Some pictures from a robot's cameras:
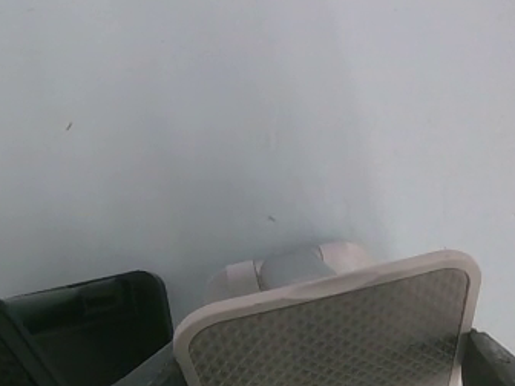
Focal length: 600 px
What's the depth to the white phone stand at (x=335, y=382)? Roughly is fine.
~138 mm
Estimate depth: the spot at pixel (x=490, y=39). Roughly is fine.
~250 mm
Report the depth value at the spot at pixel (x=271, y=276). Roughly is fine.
~234 mm
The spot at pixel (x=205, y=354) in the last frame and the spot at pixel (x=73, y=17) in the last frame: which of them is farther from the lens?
the spot at pixel (x=73, y=17) in the last frame
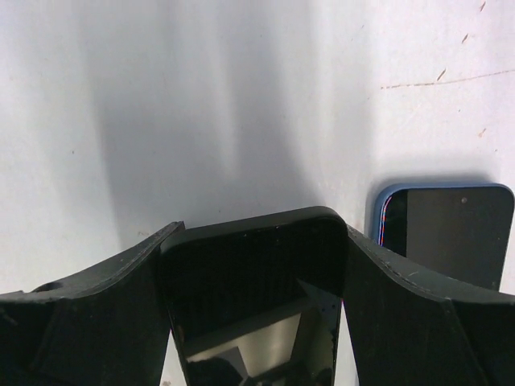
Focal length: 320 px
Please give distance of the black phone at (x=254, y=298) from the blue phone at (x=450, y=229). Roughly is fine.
~108 mm
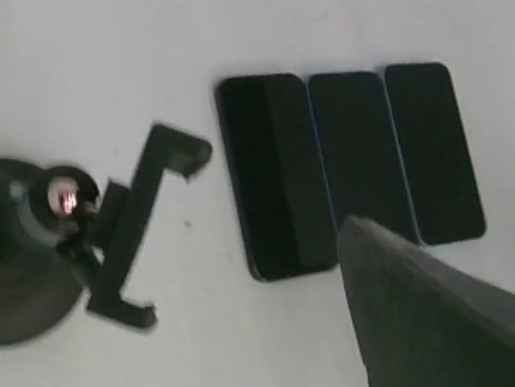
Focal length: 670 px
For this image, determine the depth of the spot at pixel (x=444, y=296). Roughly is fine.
~104 mm
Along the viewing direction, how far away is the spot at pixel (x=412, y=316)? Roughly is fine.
~115 mm
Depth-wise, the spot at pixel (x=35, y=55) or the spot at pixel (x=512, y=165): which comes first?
the spot at pixel (x=35, y=55)
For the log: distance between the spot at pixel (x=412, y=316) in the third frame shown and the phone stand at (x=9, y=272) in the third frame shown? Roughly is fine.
~313 mm
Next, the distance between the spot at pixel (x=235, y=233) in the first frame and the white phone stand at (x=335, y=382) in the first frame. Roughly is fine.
~114 mm
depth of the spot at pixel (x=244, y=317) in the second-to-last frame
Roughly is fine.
~131 mm
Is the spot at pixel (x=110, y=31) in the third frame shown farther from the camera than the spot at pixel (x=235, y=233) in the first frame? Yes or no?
yes
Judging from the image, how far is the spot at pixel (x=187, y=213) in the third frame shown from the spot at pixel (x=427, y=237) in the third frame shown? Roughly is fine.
~195 mm
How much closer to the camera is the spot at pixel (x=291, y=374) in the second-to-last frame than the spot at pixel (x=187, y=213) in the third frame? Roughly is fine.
303 mm
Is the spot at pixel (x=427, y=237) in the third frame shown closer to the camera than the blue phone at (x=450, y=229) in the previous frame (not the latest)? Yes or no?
no
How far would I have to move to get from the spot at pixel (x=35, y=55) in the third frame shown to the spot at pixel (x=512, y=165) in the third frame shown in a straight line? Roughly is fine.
~408 mm
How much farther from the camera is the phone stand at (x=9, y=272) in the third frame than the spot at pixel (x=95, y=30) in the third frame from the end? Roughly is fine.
105 mm
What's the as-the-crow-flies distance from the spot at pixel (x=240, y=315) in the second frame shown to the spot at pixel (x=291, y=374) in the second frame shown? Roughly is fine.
~46 mm
